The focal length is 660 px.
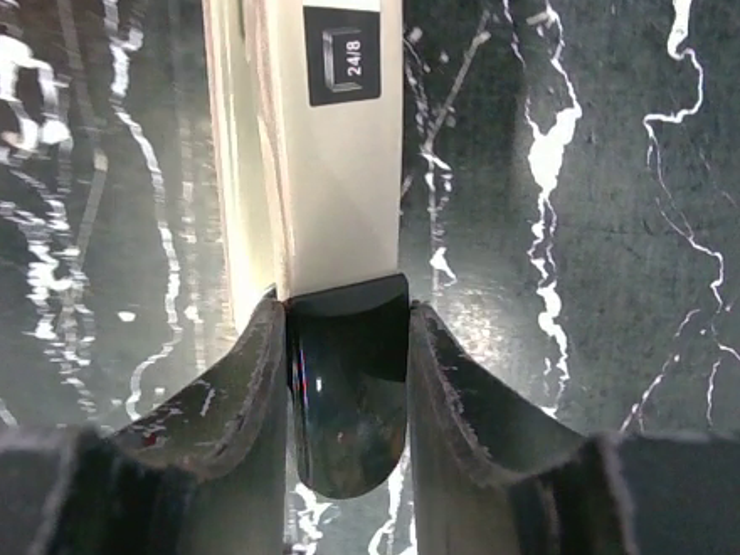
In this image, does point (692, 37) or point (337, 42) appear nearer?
point (337, 42)

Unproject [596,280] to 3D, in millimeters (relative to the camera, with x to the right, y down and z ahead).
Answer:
(78, 1, 229)

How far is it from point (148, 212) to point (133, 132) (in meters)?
0.030

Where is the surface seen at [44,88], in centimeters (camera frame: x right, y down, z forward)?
(-11.6, -6.7, 22.8)

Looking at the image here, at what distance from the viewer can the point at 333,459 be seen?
5.89 inches

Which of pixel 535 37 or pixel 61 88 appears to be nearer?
pixel 535 37

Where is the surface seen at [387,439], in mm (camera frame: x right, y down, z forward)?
(4, 37, 154)

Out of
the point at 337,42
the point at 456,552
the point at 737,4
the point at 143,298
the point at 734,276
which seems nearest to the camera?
the point at 456,552

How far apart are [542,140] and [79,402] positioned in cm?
21.0

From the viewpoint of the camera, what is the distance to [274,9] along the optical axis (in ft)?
0.398

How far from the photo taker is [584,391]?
244mm

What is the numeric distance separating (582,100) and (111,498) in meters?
0.199

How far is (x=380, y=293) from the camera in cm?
14.3

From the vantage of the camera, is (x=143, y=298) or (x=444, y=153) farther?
(x=143, y=298)

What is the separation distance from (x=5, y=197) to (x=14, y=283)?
35mm

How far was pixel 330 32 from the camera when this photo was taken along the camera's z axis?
0.127 metres

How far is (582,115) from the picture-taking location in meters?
0.210

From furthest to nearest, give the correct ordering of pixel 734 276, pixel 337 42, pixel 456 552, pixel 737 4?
pixel 734 276 → pixel 737 4 → pixel 337 42 → pixel 456 552

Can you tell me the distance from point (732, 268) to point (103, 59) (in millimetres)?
226

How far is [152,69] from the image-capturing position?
22.1 centimetres

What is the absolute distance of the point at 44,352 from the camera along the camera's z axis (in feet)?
0.878

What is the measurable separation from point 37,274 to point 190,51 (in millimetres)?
109

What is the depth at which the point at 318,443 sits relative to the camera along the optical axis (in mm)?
148
